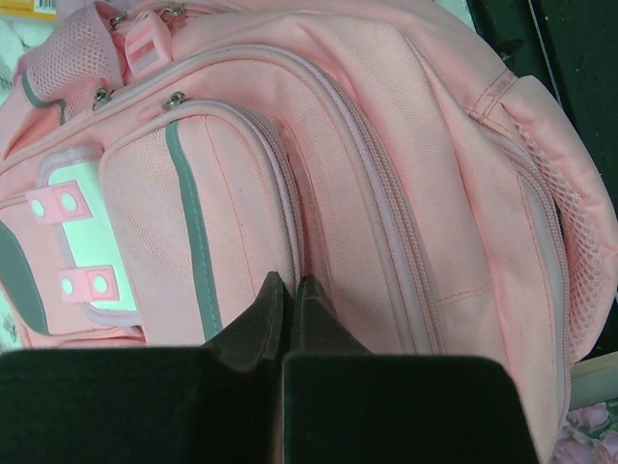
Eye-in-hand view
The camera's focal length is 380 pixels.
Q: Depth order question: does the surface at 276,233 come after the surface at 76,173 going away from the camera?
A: no
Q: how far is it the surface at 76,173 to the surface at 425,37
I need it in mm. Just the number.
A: 211
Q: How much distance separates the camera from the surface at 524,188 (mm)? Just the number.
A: 151
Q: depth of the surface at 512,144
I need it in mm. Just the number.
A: 158
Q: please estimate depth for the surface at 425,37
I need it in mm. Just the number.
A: 162
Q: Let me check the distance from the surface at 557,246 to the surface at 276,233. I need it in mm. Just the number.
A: 115
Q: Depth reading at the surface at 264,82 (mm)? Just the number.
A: 159
